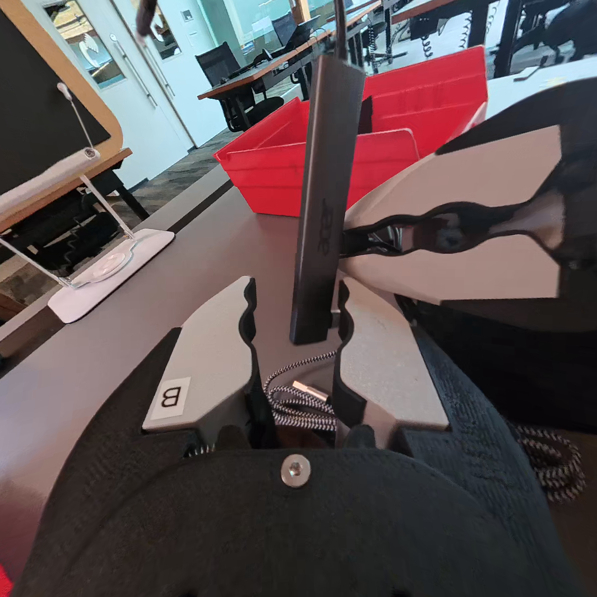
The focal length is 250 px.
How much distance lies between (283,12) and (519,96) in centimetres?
587.5

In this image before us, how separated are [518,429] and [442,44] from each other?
14.991 feet

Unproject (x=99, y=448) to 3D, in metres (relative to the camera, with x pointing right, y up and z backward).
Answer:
(-0.046, -0.035, -0.058)

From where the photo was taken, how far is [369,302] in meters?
0.115

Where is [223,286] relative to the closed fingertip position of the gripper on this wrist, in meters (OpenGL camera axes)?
(-0.095, 0.011, -0.166)

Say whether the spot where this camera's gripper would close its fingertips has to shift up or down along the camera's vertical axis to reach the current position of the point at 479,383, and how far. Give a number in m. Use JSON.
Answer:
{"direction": "down", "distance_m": 0.054}

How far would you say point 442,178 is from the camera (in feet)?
0.350

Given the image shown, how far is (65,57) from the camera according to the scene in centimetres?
36.0

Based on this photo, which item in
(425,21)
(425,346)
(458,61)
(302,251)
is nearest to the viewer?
(425,346)

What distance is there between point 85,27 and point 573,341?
17.973 ft

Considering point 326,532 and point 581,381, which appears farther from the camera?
point 581,381

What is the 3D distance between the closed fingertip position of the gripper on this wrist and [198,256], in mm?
290

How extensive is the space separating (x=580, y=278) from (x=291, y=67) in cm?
290.7

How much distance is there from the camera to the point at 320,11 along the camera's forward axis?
421.3 centimetres

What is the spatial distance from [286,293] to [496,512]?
23.6 centimetres

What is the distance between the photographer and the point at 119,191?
1700 millimetres

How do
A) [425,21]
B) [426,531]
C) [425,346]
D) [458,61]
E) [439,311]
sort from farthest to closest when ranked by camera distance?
1. [425,21]
2. [458,61]
3. [439,311]
4. [425,346]
5. [426,531]

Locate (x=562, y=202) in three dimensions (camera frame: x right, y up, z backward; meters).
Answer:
(0.109, 0.040, -0.104)

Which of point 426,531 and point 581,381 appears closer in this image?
point 426,531

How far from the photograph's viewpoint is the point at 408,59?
363.7cm

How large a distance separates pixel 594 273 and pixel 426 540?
0.377ft

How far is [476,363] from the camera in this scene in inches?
5.95

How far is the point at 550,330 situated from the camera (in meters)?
0.101

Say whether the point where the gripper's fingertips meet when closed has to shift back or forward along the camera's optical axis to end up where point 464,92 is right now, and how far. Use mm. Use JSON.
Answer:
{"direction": "forward", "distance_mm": 155}

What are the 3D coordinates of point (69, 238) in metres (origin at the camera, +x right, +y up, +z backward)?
(-1.241, 0.324, -1.357)

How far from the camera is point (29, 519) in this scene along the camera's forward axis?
0.199 m

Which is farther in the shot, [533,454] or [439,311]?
[439,311]
